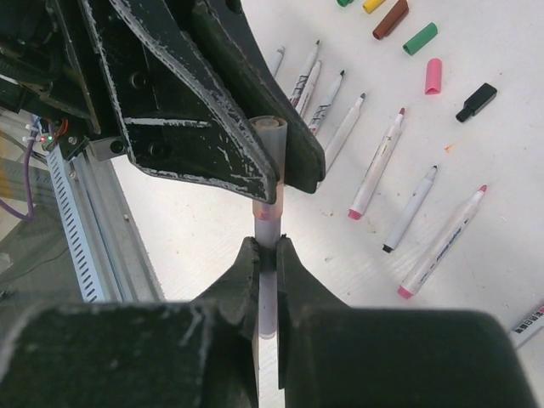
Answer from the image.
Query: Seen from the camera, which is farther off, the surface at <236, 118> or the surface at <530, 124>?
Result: The surface at <530, 124>
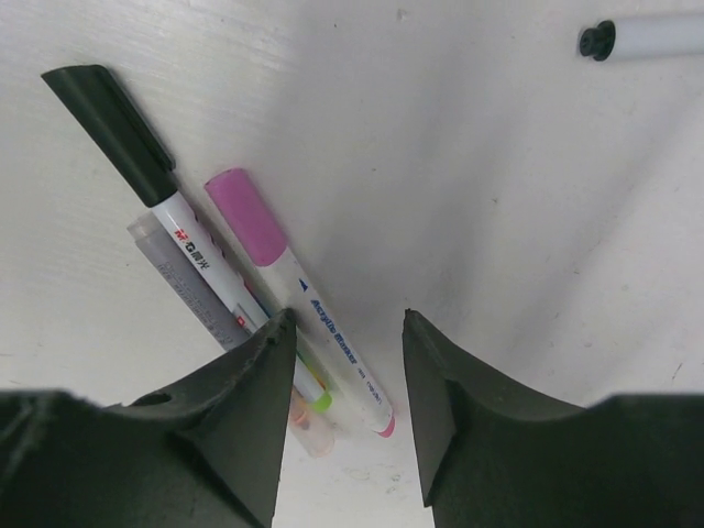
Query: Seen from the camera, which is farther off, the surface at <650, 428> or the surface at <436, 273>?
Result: The surface at <436, 273>
